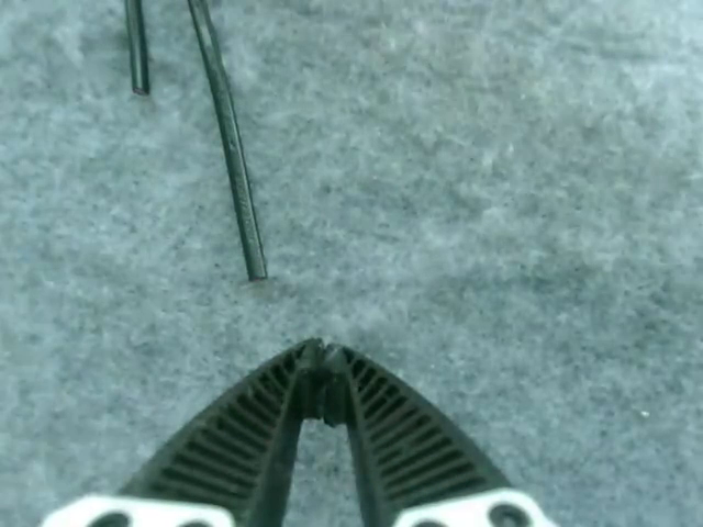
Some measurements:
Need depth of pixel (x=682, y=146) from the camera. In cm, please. 15.6 centimeters
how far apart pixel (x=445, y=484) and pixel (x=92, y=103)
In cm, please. 14.2 centimeters
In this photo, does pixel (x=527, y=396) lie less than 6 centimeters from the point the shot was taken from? no
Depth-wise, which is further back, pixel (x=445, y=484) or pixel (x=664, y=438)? pixel (x=664, y=438)
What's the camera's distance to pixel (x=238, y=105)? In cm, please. 14.9 centimeters
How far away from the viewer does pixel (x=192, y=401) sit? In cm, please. 13.7 centimeters
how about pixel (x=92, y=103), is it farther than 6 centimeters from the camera yes
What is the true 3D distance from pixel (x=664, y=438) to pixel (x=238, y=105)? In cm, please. 15.8 centimeters
